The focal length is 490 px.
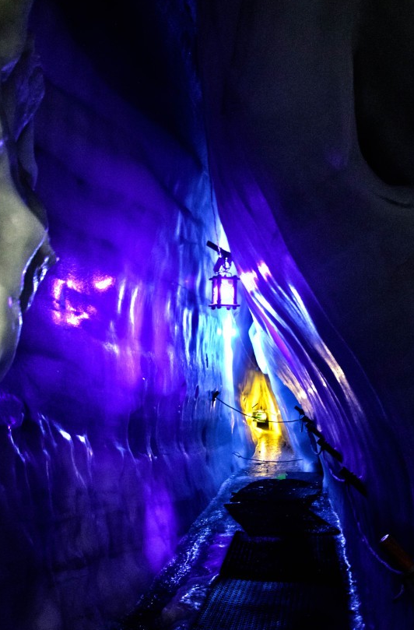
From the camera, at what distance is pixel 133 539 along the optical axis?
198 inches

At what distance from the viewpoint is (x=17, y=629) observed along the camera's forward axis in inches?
126

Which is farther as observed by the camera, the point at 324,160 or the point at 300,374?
the point at 300,374

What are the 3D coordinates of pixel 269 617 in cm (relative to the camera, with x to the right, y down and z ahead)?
(53, 257, 436)

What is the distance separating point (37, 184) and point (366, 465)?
434 cm

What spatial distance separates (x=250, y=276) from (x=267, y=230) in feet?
9.78

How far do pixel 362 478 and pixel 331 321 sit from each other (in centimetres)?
229

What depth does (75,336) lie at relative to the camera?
467 centimetres

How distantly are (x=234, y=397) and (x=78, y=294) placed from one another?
11.5m

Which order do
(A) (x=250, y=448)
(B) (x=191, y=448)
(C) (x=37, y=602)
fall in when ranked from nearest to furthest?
(C) (x=37, y=602), (B) (x=191, y=448), (A) (x=250, y=448)

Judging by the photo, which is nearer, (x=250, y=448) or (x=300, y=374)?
(x=300, y=374)

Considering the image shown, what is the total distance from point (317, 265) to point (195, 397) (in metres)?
5.39

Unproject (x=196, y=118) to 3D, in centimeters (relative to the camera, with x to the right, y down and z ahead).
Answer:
(-17, -316, 778)

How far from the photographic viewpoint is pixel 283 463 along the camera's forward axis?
1567cm

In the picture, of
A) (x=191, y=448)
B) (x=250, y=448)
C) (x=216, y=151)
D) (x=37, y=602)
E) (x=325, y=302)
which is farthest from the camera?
(x=250, y=448)

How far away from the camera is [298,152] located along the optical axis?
406 cm

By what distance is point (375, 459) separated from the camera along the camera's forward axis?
15.7ft

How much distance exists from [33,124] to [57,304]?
1.54 meters

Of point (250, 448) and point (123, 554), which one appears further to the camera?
point (250, 448)

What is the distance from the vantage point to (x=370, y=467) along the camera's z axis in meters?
5.11

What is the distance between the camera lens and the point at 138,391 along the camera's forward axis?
601cm

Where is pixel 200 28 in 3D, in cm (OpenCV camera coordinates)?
(-8, -364, 607)

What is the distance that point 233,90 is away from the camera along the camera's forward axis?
4925mm
